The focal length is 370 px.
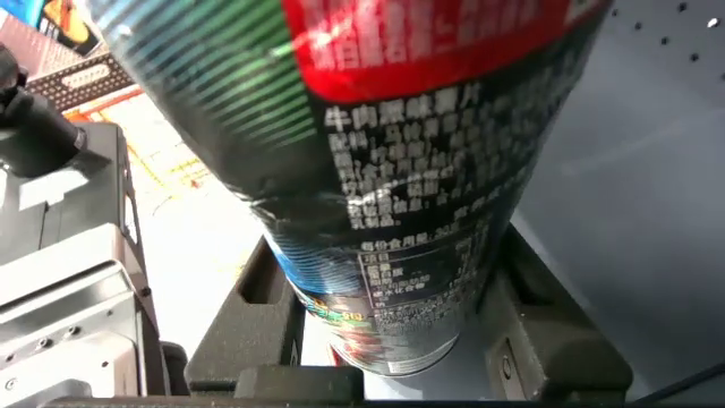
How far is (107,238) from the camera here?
382 millimetres

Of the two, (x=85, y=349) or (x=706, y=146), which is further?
(x=85, y=349)

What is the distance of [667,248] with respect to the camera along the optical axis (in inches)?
7.83

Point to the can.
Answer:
[407, 194]

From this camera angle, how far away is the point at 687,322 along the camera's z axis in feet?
0.581

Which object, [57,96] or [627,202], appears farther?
[57,96]

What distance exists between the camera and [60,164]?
0.441m

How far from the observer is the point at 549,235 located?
0.710ft

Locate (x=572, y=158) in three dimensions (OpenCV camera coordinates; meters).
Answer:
(0.138, -0.030, 0.244)

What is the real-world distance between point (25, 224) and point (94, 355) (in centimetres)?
19.3

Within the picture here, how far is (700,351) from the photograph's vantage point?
170 millimetres

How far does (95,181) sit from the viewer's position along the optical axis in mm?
435

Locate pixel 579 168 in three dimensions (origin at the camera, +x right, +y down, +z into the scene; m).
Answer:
(0.139, -0.023, 0.237)

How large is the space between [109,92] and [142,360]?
19.89 inches

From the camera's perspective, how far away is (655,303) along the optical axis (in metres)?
0.185

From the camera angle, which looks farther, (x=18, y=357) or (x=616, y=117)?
(x=18, y=357)

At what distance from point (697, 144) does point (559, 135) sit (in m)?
0.076

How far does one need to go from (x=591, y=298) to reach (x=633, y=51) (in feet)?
0.631
